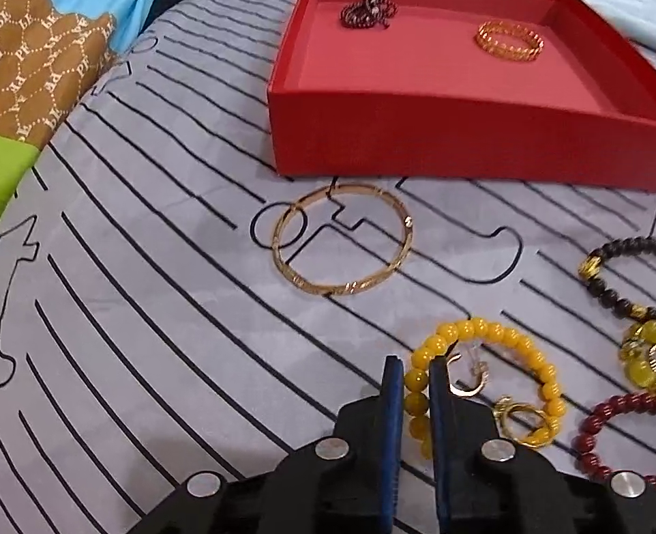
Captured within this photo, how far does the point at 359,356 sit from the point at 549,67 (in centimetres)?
27.6

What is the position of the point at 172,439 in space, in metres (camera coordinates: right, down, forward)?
(-0.059, 0.061, 0.136)

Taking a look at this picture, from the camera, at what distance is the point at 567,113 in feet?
0.511

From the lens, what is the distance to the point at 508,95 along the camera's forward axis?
9.59 inches

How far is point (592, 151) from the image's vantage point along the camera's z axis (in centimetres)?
17.2

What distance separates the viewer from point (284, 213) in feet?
0.622

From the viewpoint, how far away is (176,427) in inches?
5.45

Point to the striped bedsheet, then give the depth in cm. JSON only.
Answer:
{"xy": [142, 307], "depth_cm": 16.5}

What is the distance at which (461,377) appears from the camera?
0.479 feet

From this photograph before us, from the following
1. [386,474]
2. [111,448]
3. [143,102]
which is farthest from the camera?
[143,102]

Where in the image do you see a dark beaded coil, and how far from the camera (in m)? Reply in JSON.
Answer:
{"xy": [368, 11], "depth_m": 0.295}

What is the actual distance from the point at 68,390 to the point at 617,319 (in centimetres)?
23.9

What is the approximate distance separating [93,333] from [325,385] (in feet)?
0.332

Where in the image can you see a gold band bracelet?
(510,39)

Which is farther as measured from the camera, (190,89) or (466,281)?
(190,89)

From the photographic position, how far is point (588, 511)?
5.5 cm

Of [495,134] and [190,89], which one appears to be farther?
[190,89]

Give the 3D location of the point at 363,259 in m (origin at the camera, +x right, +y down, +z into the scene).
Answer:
(0.015, -0.003, 0.176)

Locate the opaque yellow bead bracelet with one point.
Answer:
(524, 355)

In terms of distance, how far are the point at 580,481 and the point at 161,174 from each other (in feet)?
0.712

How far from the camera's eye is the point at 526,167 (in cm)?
18.7
